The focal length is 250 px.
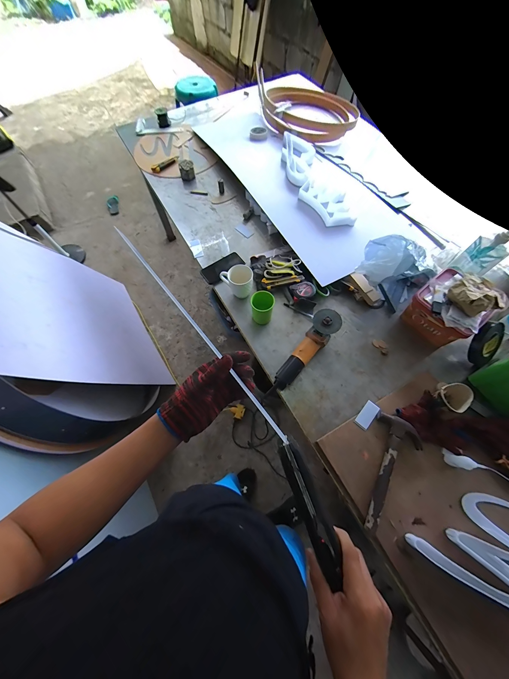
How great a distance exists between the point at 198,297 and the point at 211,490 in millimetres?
1375

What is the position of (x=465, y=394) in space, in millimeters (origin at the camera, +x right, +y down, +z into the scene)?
(552, 145, 643)

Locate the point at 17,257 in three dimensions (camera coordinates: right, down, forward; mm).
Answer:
(-1045, -362, 1081)

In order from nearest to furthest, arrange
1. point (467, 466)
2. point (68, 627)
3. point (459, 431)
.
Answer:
point (68, 627) < point (467, 466) < point (459, 431)

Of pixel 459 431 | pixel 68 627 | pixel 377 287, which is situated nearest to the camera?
pixel 68 627

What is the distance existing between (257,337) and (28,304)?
99.9 centimetres

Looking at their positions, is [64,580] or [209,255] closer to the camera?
[64,580]

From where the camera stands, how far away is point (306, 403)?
742 millimetres

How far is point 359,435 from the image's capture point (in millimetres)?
692

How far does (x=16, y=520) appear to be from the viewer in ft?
0.972

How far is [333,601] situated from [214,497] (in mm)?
308

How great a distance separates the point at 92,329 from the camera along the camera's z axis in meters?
1.409

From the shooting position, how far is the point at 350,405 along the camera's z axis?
0.733m

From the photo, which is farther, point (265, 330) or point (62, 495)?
point (265, 330)

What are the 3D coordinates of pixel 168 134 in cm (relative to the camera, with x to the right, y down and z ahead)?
(-45.9, -109.7, 131.6)

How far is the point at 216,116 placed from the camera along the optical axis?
139.6 cm

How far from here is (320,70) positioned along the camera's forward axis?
1.901 metres

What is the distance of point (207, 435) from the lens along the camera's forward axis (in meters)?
1.379

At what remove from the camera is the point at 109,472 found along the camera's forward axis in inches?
13.65

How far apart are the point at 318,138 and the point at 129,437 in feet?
4.891

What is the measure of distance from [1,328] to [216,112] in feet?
5.049

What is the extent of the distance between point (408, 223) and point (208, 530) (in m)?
1.206

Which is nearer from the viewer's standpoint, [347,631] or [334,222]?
[347,631]
